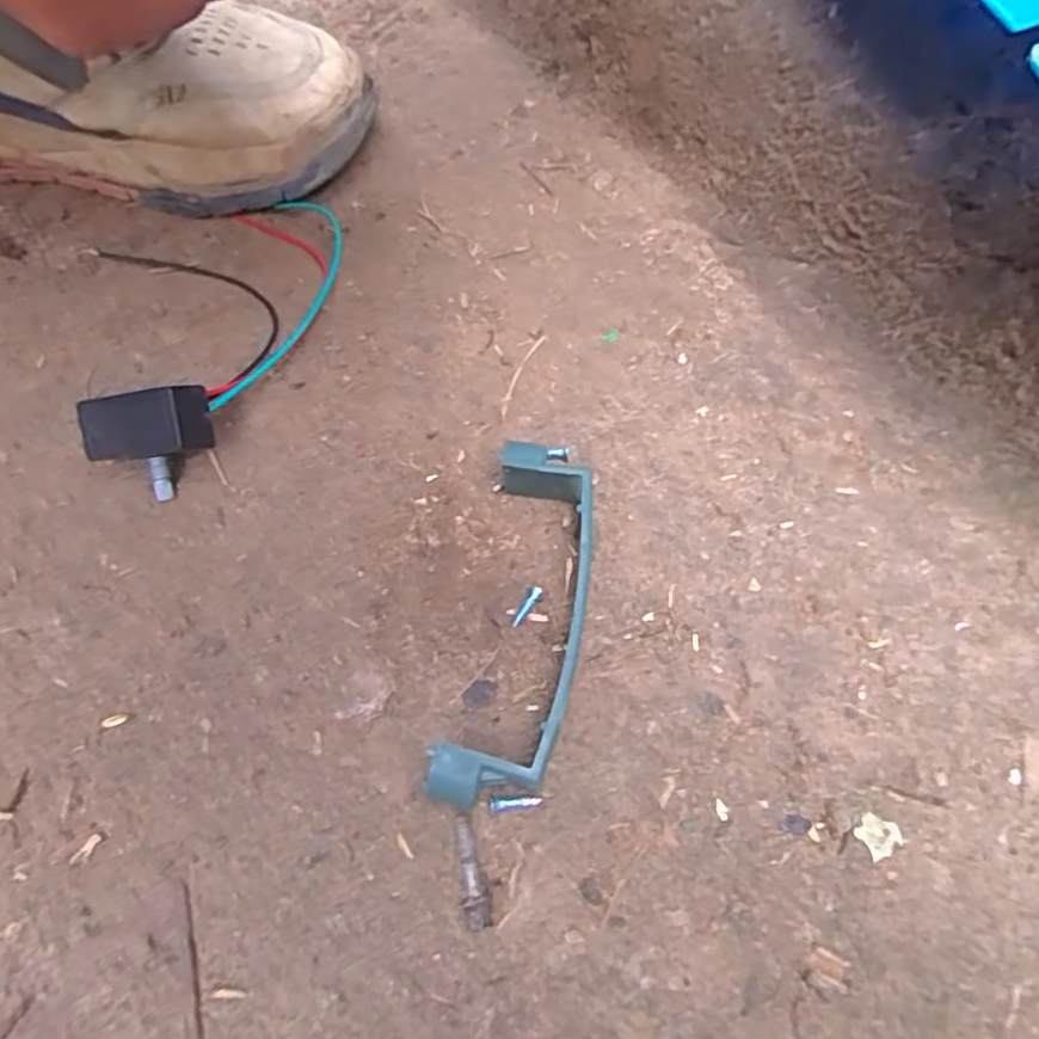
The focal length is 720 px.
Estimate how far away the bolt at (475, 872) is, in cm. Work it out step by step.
Endpoints: (466, 813), (480, 931)
Physical span ≈ 3.4 cm
Span in pixels = √((480 - 466)² + (931 - 813)²) = 119 px
Distance = focal length · physical span / span in pixels = 720 · 3.4 / 119 = 20.6 cm
